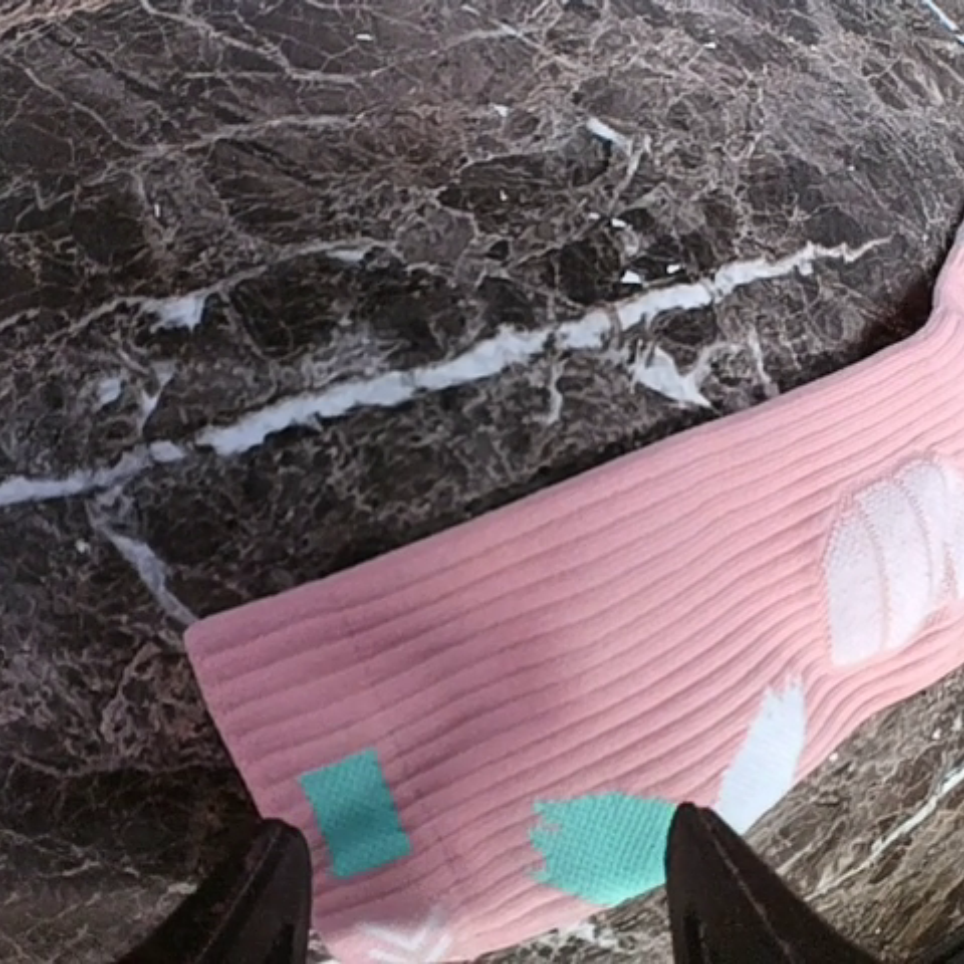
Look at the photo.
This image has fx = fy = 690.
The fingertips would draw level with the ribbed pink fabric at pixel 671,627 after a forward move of 4 centimeters.
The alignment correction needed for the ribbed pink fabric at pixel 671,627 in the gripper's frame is 4 centimeters right and 1 centimeter up.
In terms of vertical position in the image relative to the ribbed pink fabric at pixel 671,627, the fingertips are further down.
